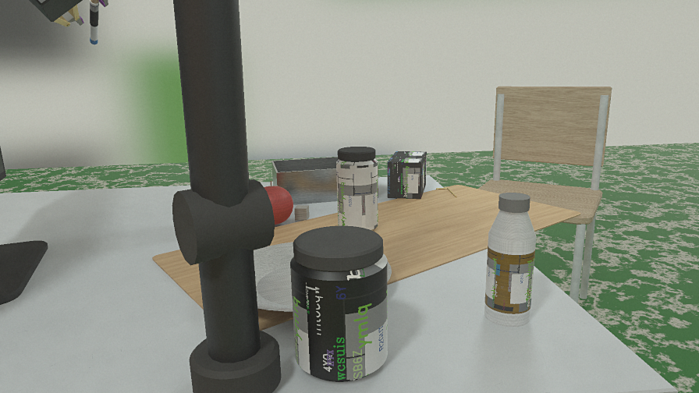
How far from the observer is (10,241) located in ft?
2.660

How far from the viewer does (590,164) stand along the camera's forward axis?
1933mm

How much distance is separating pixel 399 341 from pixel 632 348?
1551mm

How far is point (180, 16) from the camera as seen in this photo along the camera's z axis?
0.336 metres

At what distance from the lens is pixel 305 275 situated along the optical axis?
16.23 inches

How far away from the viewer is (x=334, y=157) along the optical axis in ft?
3.631

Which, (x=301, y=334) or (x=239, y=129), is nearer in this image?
(x=239, y=129)

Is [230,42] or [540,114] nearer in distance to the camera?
[230,42]

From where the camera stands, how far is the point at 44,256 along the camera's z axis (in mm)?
743

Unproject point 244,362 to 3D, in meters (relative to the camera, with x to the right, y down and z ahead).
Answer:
(-0.085, 0.134, 0.403)

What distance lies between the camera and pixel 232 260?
38.4 cm

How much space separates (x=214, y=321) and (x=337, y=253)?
0.362ft

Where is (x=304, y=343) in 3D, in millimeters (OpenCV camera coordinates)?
(-39, 127, 431)

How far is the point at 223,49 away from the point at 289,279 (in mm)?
352

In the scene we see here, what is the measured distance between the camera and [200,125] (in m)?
0.353

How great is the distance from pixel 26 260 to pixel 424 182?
71.2 centimetres

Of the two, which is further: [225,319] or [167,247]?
[167,247]
